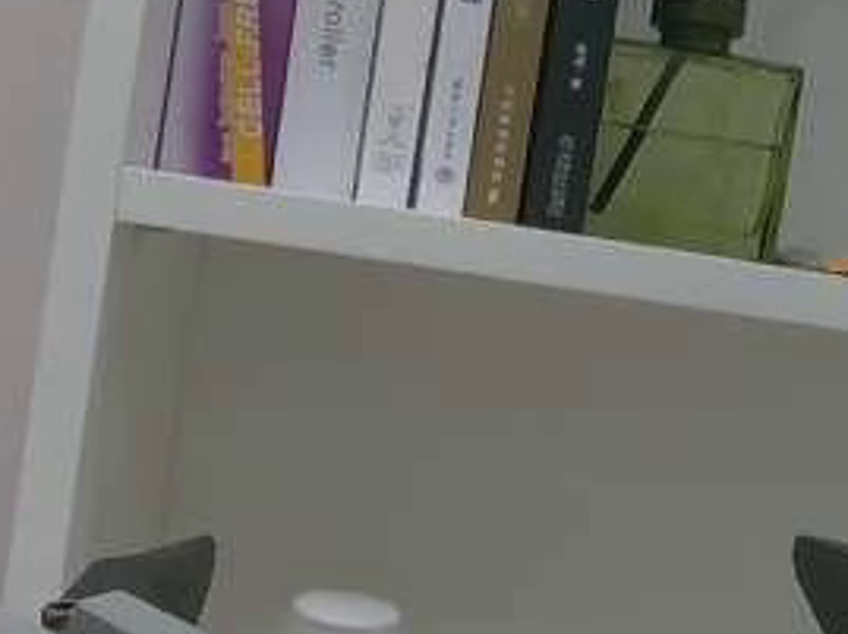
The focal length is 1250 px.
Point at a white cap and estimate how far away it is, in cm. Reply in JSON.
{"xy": [335, 629], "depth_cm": 43.0}
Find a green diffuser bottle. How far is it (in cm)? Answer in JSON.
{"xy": [701, 118], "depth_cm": 52.6}
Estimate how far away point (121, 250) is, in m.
0.421
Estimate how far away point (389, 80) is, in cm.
45.7
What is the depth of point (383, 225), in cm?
40.6
